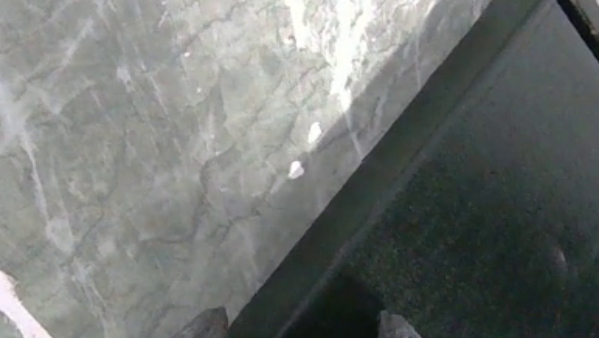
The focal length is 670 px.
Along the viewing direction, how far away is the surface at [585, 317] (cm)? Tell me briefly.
18cm from the camera.
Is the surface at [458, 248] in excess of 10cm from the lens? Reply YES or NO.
YES
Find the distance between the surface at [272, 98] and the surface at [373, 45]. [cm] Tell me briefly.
Roughly 3cm in a straight line.
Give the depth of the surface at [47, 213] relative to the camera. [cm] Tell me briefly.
14cm from the camera.
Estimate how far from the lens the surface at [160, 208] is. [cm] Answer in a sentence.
It's roughly 15cm from the lens.
